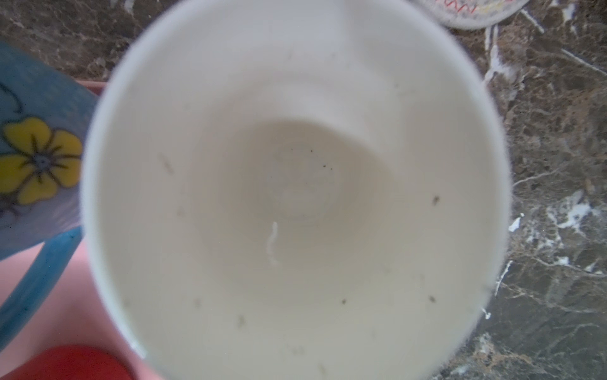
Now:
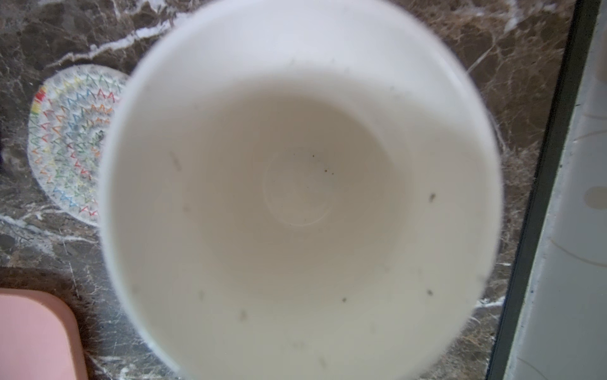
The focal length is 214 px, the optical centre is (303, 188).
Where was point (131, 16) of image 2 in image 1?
out of view
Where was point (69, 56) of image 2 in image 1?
out of view
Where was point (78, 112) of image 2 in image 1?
out of view
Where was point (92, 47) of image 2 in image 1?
out of view
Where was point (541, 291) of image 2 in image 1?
out of view
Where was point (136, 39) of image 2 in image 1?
out of view
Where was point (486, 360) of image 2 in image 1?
out of view
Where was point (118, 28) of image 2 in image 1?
out of view
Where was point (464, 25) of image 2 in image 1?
out of view
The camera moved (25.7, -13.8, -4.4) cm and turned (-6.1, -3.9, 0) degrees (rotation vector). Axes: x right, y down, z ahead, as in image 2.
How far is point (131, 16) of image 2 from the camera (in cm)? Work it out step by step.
In image 1: out of view, so can't triangulate
Estimated depth ~ 14.1 cm
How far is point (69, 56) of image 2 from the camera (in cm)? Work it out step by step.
In image 1: out of view, so can't triangulate
Estimated depth ~ 14.6 cm
